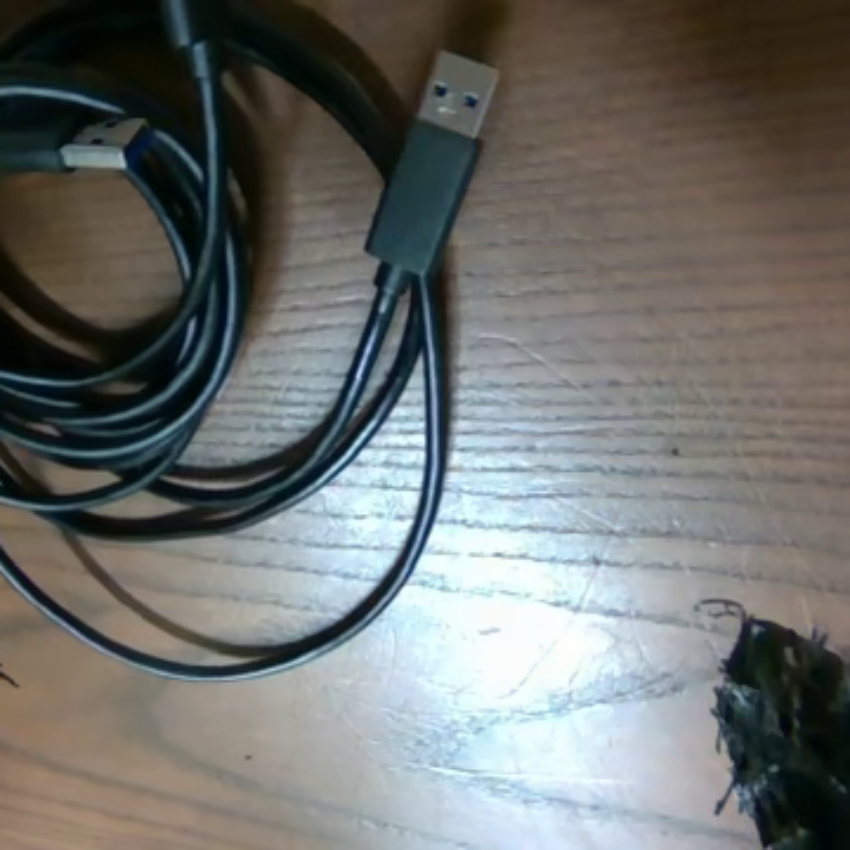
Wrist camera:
Query: Please estimate how far the black USB plug at (416, 194) lies ahead of the gripper tips along its pointing axis. Answer in mm. No need to be exact.
Result: 77 mm
Query: From the wrist cam's point of view, where is the black USB plug at (416, 194) relative to the gripper's aim, horizontally and vertically? Answer in mm. No need to be exact.
Result: right 17 mm; up 50 mm
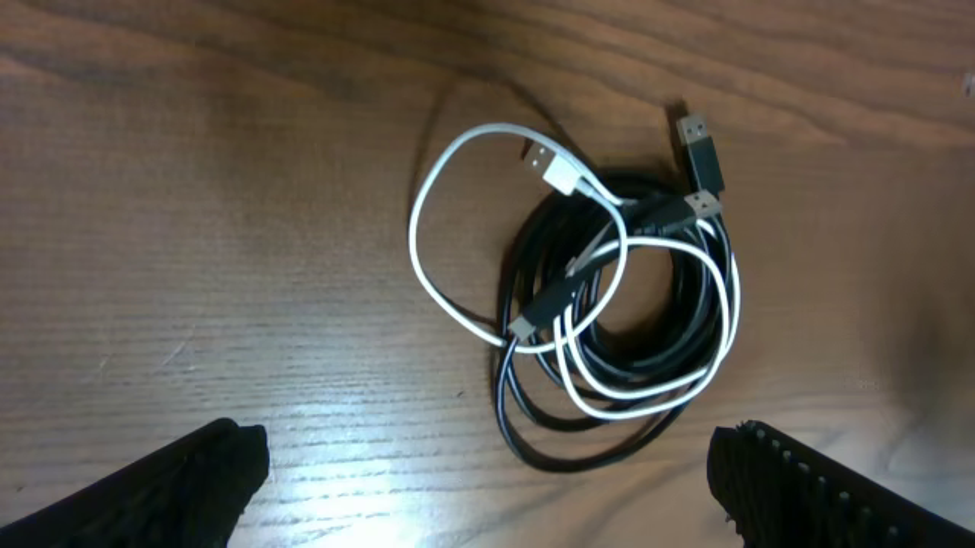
Query: Please estimate how far the black plug at (698, 149) lies ahead of the gripper tips along its pointing axis. Answer in mm. No need to be exact.
Result: 165 mm
Query: From the wrist cam's point of view, where is the black plug at (698, 149) relative to the gripper's aim, horizontally and vertically? Answer in mm. No need to be exact.
Result: right 98 mm; up 23 mm
